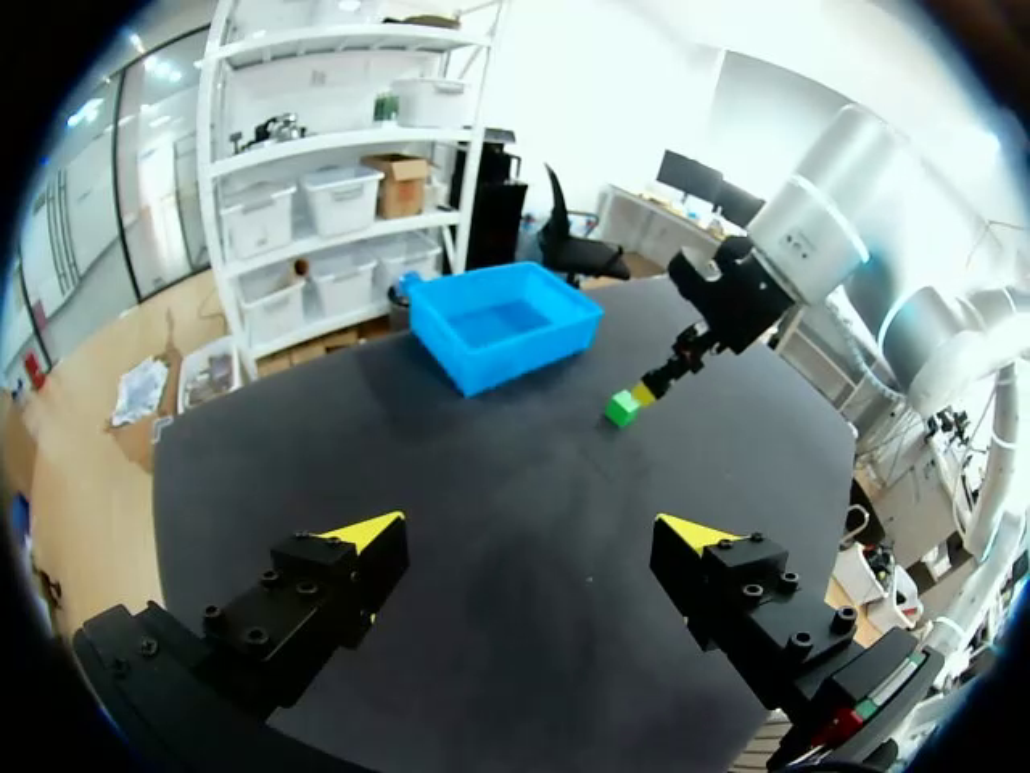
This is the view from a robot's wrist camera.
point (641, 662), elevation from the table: 0.0 cm
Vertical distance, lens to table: 29.2 cm
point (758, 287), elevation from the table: 23.5 cm
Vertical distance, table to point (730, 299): 21.2 cm
